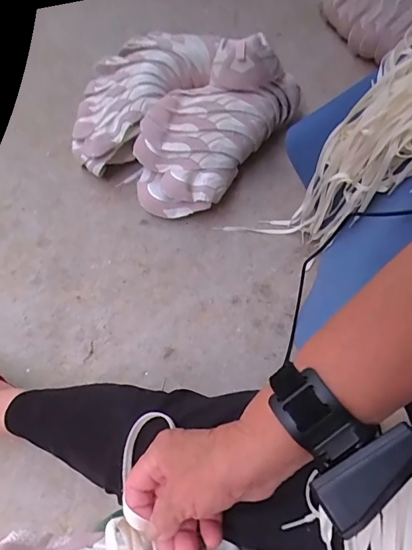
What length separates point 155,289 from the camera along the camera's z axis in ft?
2.571

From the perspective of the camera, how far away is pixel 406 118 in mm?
523

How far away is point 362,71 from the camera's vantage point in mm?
1048

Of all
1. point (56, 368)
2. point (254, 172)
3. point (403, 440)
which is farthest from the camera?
point (254, 172)

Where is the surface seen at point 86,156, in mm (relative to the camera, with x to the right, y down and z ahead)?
(-234, -233, 844)

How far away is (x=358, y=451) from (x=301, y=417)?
0.128ft

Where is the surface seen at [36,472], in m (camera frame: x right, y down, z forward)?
(-0.259, 0.302, 0.660)

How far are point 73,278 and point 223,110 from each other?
0.415 m

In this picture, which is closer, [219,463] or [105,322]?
[219,463]

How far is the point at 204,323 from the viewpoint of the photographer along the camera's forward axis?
75.1 centimetres

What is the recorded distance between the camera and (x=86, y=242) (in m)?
0.835

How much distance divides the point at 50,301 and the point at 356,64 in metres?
0.895

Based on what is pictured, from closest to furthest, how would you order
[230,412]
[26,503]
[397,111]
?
1. [230,412]
2. [397,111]
3. [26,503]

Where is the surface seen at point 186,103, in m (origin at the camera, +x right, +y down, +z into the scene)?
(-0.036, -0.320, 0.802)

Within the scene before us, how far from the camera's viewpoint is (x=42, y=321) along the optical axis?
0.768 m

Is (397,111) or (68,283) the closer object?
(397,111)

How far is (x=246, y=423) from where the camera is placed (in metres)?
0.280

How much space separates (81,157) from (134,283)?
0.959 ft

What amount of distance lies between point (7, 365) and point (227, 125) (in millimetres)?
569

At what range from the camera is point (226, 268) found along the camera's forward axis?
2.628 feet

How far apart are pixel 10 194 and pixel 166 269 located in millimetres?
367

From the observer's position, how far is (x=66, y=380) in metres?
0.714

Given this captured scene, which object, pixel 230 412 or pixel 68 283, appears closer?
pixel 230 412
